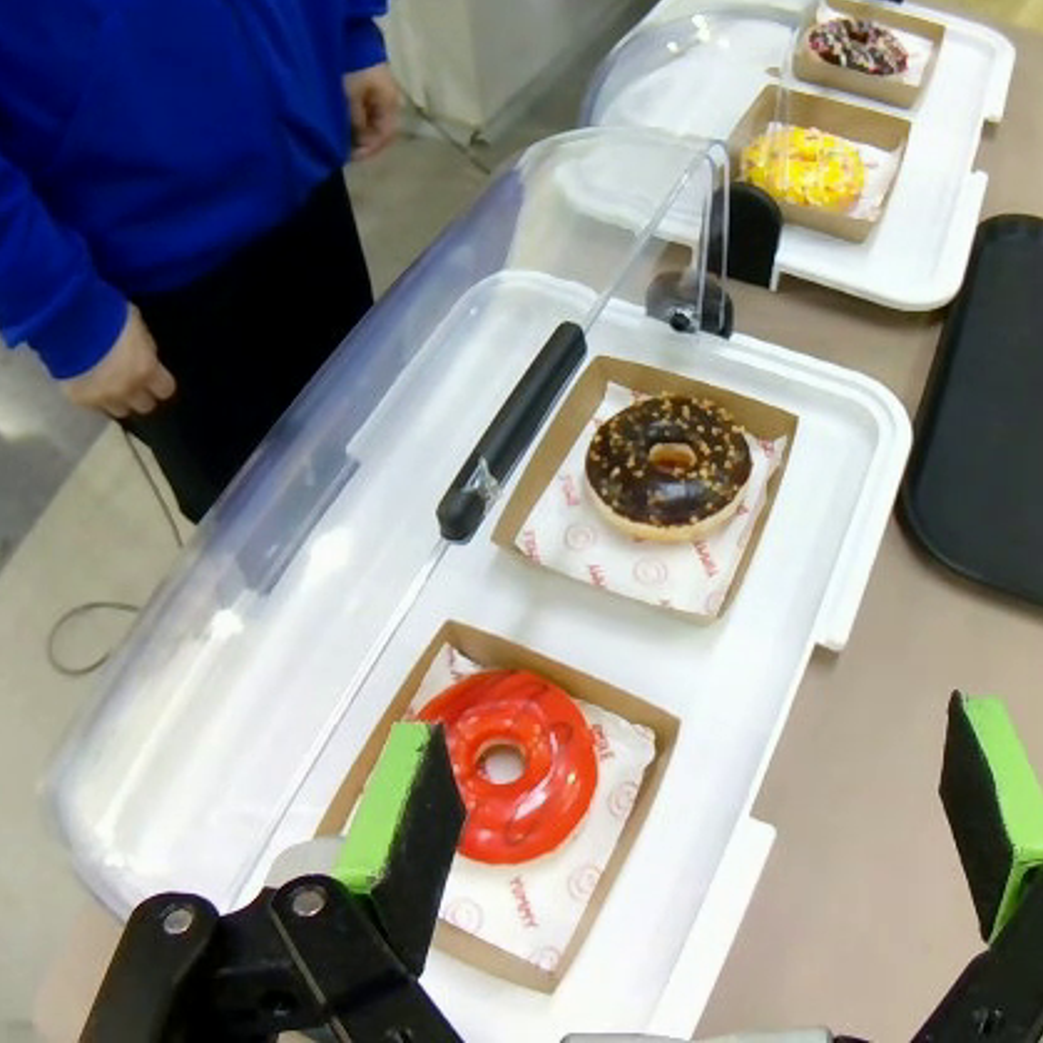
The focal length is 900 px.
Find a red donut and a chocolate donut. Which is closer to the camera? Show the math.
Red donut: at (499, 708), depth ~ 41.1 cm
Chocolate donut: at (670, 459), depth ~ 50.8 cm
Comparison: 41.1 < 50.8
Closer: red donut
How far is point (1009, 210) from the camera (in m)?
0.681
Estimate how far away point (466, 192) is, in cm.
198.0
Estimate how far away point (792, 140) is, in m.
0.676
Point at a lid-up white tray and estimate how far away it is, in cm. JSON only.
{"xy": [725, 675], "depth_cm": 45.6}
